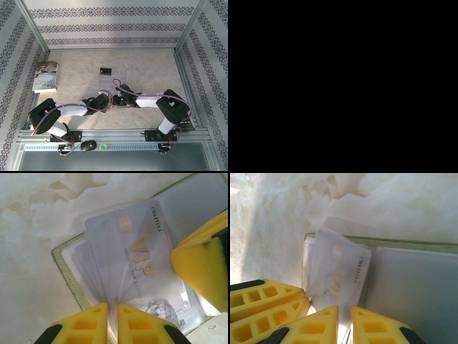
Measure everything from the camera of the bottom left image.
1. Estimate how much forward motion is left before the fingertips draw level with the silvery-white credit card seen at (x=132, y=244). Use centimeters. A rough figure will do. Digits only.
2
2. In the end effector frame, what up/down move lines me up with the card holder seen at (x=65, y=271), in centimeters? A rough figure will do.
up by 2
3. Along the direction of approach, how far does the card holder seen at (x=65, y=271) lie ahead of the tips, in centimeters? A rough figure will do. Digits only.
2
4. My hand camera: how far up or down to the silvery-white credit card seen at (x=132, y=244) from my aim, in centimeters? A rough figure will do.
up by 4
